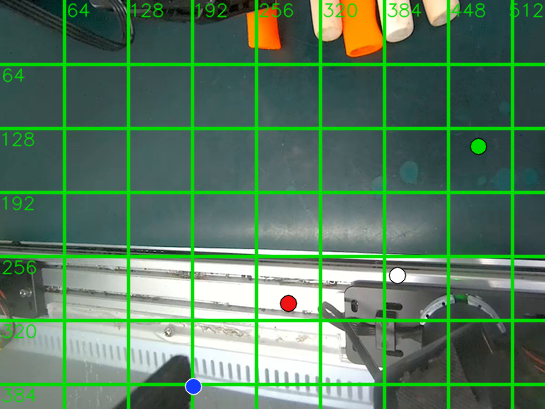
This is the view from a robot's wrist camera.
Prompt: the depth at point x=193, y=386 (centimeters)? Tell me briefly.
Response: The estimated depth of point x=193, y=386 from the camera is 11 cm.

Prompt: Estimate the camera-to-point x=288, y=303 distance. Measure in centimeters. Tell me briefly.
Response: Relative to the camera, point x=288, y=303 sits at a depth of 30 cm.

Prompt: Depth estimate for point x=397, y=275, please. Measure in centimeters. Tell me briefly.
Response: Point x=397, y=275 is at a depth of 25 cm.

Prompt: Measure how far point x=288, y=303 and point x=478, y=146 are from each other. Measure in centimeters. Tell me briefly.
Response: Straight-line distance, point x=288, y=303 to point x=478, y=146: 22 cm.

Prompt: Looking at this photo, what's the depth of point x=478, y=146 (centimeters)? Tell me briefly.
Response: Point x=478, y=146 is at a depth of 22 cm.

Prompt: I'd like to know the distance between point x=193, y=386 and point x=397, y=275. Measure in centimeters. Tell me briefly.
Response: Point x=193, y=386 and point x=397, y=275 are 20 cm apart.

